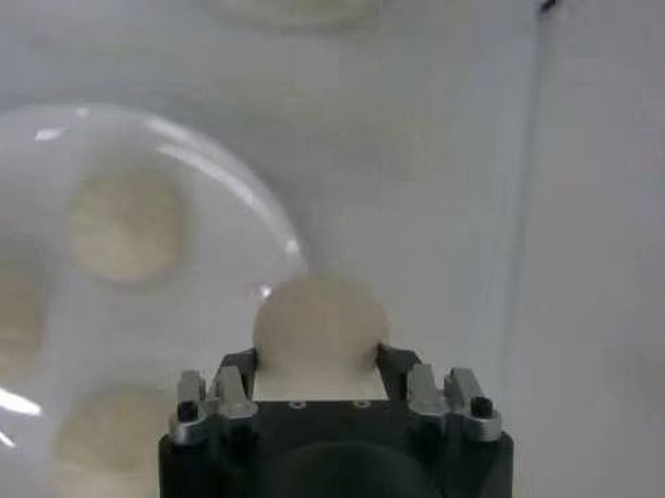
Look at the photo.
### Estimate the camera's range to point (23, 205). Measure in cm.
Looks like 28.7 centimetres.

### Distance between point (258, 159) and point (23, 205) please
Measure in cm.
Around 17.2 centimetres.

### Find the distance between point (393, 108) and the camera. Measure in cm.
41.3 centimetres or so.

### Give me the depth of point (440, 314). Measure in cm.
Depth: 43.1 centimetres.

